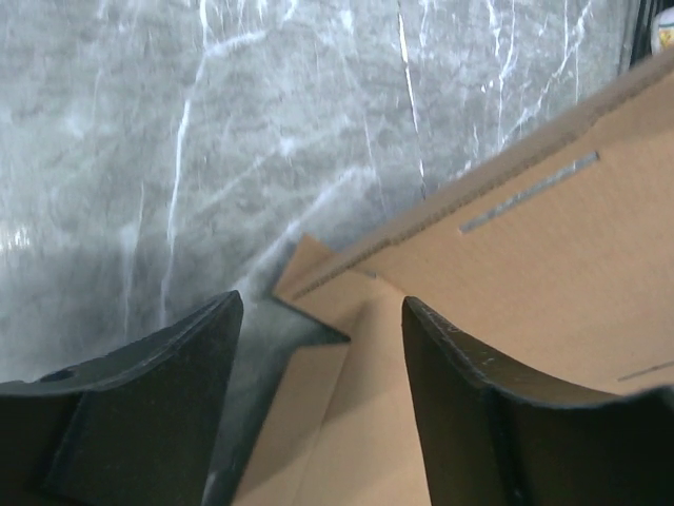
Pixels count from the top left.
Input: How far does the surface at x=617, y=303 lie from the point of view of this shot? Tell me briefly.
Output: The distance between the lens and the surface at x=617, y=303 is 193 mm.
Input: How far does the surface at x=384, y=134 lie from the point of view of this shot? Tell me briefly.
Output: The distance between the lens and the surface at x=384, y=134 is 205 mm.
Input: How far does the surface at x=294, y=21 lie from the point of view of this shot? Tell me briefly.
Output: The distance between the lens and the surface at x=294, y=21 is 177 mm.
